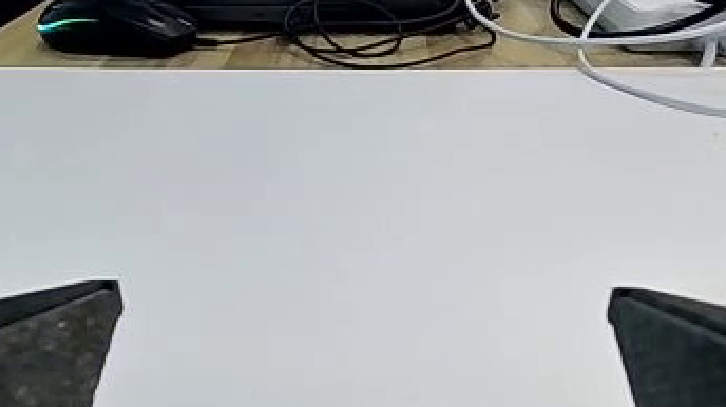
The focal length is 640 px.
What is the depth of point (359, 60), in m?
0.454
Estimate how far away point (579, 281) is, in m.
0.238
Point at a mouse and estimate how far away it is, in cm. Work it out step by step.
Pixel: (100, 20)
Opposite edges: (39, 22), (195, 22)
Span in pixels = 195 - 39 = 156 px
Real span ≈ 11.7 cm
Distance from the camera = focal length × real span / span in pixels = 640 × 11.7 / 156 = 48.0 cm
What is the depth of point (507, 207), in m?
0.282
